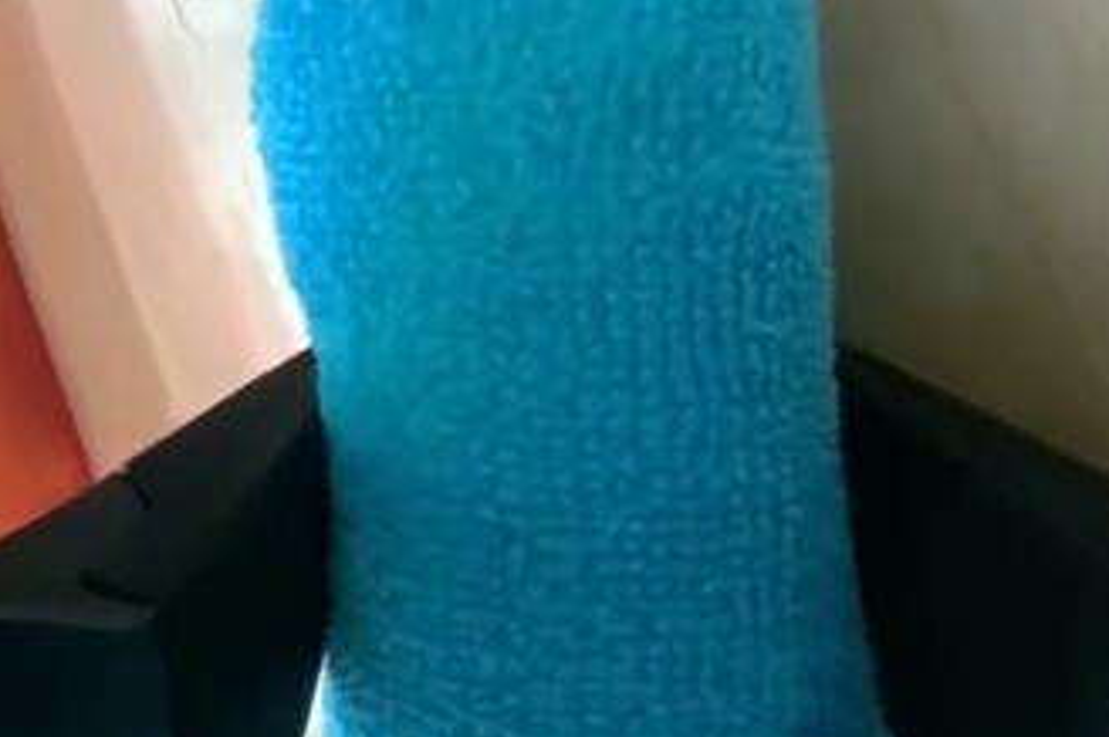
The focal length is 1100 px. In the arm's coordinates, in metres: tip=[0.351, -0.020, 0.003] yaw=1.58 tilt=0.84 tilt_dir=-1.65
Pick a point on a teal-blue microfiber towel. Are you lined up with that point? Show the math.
Teal-blue microfiber towel: pixel (539, 96)
Going straight down, the gripper lands at: (669, 367)
Offset right in the image ~ 0.008 m, ignoring height (the point only appears left of the landing spot because of the viewpoint)
Offset up in the image ~ 0.034 m
Image right, in the arm's axes = (cos(yaw), sin(yaw)) = (cos(1.58), sin(1.58)) = (-0.009, 1.000)
Image up, in the arm's axes = (-sin(yaw), cos(yaw)) = (-1.000, -0.009)
Move = offset right * image right + offset up * image up = 0.008 * (-0.009, 1.000) + 0.034 * (-1.000, -0.009) = (-0.034, 0.008) m
Target = tip + move = (0.351, -0.020) + (-0.034, 0.008) = (0.317, -0.012) m
Distance to move = sqrt((-0.034)**2 + 0.008**2) = 0.035 m
Lined up (within 0.02 m)? 0.035 >= 0.02, so no
